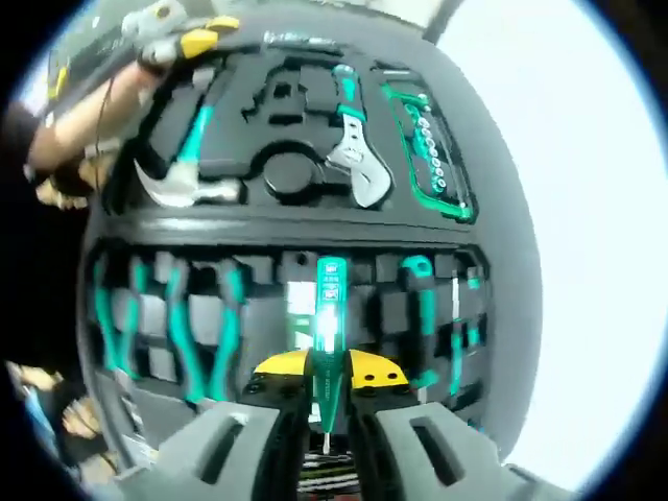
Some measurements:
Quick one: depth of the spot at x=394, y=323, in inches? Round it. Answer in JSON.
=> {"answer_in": 6}
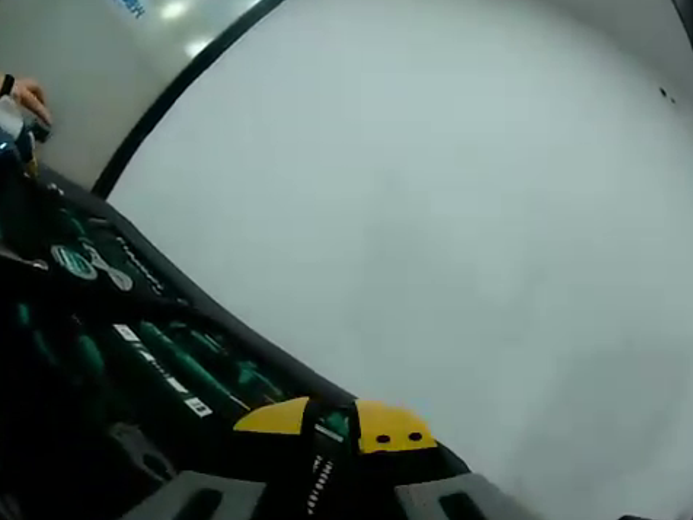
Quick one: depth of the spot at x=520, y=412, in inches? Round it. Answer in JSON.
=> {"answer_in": 20}
